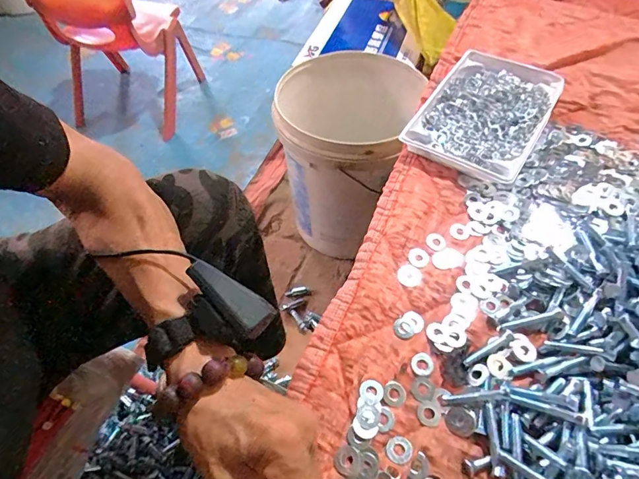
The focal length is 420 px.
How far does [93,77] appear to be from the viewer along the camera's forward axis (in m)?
1.25

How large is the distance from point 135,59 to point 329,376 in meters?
1.27

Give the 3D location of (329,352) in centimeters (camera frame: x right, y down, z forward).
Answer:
(1.0, 11.0, 41.0)

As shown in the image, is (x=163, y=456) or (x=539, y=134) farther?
(x=163, y=456)

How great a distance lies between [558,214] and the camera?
47.2cm

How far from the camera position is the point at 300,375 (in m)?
0.40

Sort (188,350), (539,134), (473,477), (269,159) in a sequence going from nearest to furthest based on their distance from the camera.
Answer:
(188,350) → (473,477) → (539,134) → (269,159)

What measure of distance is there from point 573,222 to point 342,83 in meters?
0.56

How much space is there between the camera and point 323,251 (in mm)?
990

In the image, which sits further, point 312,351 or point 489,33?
point 489,33

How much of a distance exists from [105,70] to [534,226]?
4.254ft

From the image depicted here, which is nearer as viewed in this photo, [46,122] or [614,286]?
[46,122]

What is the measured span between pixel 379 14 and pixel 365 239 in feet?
2.66

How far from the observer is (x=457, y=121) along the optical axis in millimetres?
572

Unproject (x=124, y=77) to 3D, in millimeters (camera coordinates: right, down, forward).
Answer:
(-610, -507, 1316)

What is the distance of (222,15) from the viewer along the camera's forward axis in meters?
1.47

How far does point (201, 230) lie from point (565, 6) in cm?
71.2

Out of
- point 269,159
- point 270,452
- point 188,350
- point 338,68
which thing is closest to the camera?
point 270,452

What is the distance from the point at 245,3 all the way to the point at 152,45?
0.58m

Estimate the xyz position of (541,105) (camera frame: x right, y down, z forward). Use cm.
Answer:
(30.0, -18.1, 56.8)

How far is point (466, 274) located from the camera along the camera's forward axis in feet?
1.49

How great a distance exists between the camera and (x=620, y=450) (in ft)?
1.06

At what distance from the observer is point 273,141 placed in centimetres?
119.6
